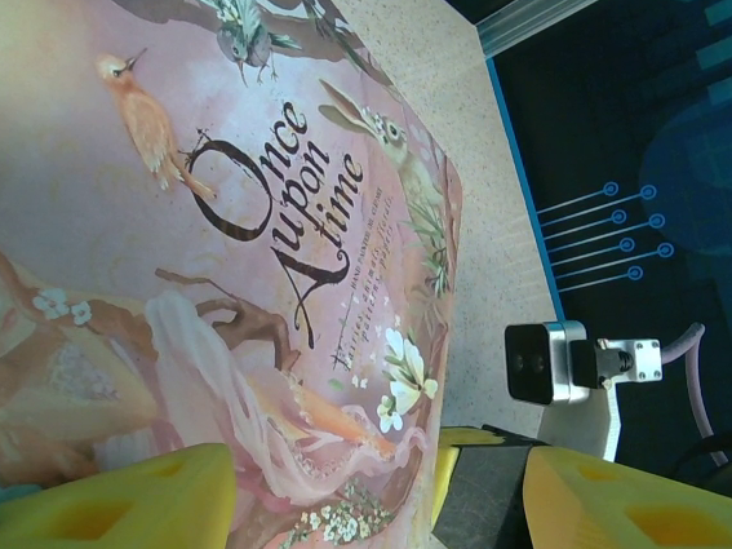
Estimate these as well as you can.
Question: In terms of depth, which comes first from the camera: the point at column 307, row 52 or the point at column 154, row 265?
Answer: the point at column 154, row 265

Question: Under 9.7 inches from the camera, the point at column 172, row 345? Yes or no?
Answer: yes

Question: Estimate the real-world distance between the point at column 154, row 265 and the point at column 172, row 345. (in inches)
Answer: ~0.7 inches

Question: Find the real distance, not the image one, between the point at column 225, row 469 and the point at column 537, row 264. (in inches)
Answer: ~22.4 inches

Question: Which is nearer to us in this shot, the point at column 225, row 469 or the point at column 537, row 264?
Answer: the point at column 225, row 469

